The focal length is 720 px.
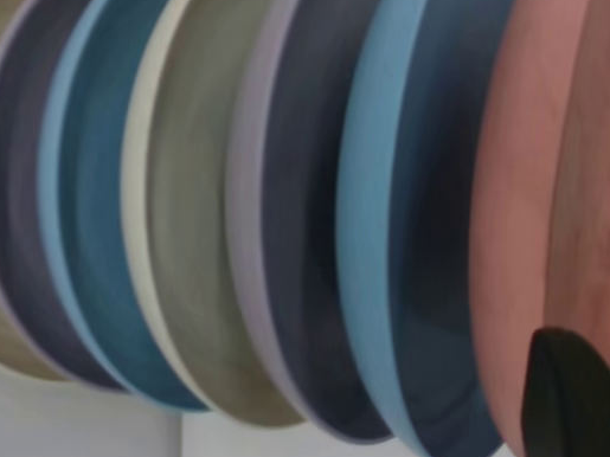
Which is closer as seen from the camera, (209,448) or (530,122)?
(530,122)

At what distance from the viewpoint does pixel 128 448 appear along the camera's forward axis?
426mm

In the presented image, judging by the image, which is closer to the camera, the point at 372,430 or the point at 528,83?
the point at 528,83

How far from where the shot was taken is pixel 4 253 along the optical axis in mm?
267

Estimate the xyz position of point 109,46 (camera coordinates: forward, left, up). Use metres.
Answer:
(0.254, 0.067, 0.063)

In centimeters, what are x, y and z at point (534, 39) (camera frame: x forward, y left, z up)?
(17.5, -5.6, 4.6)

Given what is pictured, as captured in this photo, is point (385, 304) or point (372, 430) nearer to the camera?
point (385, 304)

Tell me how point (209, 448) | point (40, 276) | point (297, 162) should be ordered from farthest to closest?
1. point (209, 448)
2. point (40, 276)
3. point (297, 162)

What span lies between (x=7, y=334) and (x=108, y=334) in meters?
0.087

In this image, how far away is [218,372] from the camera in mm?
246

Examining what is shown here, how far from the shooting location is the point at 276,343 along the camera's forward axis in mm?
211

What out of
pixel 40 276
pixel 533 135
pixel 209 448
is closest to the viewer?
pixel 533 135

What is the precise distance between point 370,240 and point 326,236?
0.035m

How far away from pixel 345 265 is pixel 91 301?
95 millimetres

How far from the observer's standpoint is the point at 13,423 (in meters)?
0.377

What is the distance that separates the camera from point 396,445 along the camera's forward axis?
1.315ft

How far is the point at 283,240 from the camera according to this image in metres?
0.212

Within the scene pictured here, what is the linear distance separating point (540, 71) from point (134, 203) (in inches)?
4.98

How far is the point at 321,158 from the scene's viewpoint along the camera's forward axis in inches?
8.81

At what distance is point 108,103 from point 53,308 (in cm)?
8.3

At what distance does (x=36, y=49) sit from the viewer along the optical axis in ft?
0.904

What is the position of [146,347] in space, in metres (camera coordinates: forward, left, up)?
(0.260, 0.056, -0.042)

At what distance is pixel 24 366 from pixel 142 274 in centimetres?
12.1
